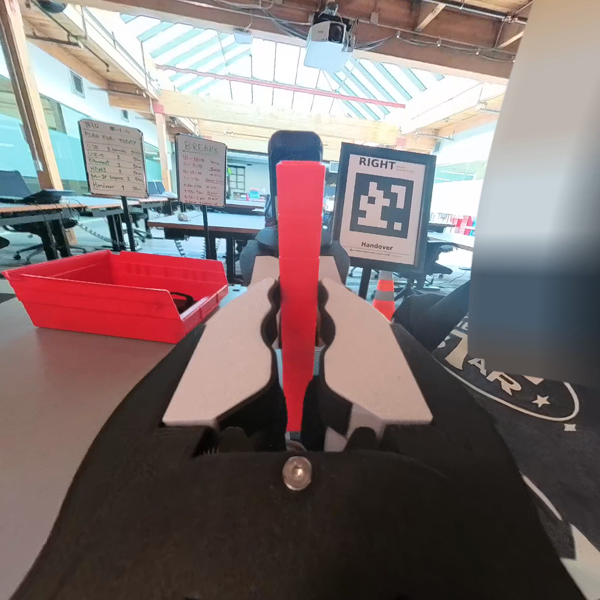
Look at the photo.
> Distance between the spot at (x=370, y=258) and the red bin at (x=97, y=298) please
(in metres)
~0.567 metres
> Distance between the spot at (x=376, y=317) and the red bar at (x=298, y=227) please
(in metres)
~0.051 metres
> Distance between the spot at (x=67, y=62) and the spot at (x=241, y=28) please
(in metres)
~3.705 metres
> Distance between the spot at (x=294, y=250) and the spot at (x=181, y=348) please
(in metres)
~0.063 metres
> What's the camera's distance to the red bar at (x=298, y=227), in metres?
Estimated at 0.112 metres.
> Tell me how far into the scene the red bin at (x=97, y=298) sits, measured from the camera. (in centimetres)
Its depth is about 40.3 centimetres.
